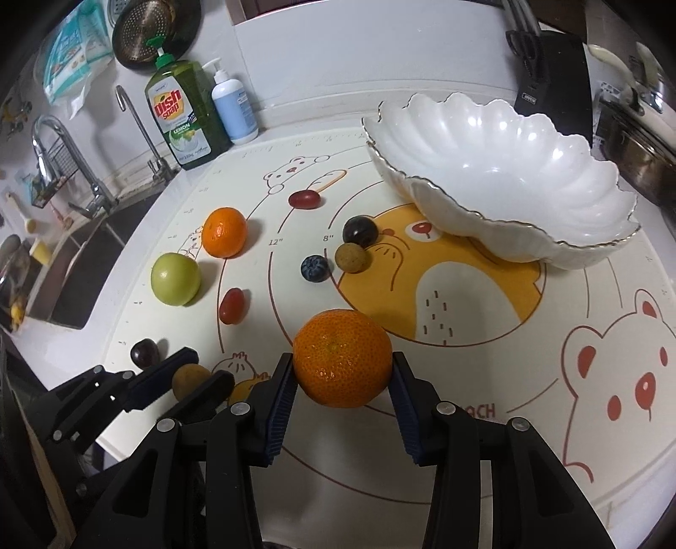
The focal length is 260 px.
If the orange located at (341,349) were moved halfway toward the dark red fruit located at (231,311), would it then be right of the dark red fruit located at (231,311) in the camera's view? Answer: yes
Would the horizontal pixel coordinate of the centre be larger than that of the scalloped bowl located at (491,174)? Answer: no
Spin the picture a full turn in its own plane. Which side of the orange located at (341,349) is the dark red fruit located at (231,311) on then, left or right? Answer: left
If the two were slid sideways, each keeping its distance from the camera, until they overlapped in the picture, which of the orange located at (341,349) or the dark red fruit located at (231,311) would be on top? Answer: the orange
